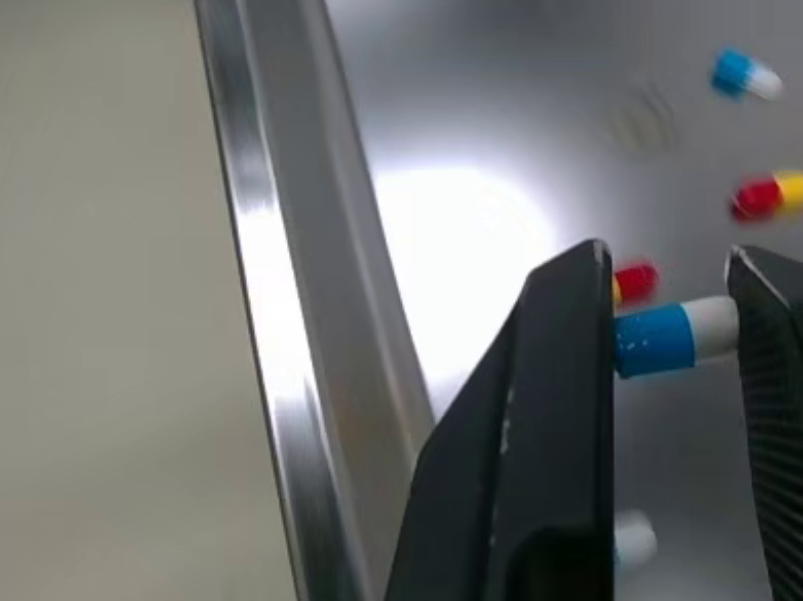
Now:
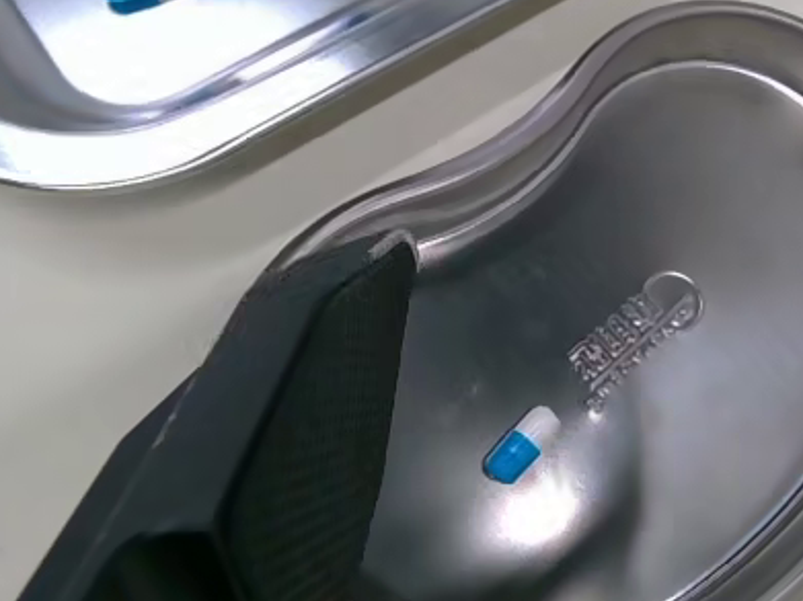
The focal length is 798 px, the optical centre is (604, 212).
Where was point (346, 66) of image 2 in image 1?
out of view
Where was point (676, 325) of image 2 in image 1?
out of view
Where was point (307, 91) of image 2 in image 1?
out of view
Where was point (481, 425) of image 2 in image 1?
out of view
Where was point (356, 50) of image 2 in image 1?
out of view
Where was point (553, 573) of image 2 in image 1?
out of view
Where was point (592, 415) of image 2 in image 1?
out of view
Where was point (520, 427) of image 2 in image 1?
out of view
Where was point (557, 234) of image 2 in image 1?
out of view
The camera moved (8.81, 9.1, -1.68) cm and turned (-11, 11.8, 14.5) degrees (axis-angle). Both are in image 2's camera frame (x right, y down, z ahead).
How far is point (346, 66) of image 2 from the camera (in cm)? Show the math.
In image 1: out of view, so can't triangulate
Depth by eye ≈ 17.1 cm
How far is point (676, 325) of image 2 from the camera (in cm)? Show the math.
In image 1: out of view, so can't triangulate
Depth by eye ≈ 18.8 cm
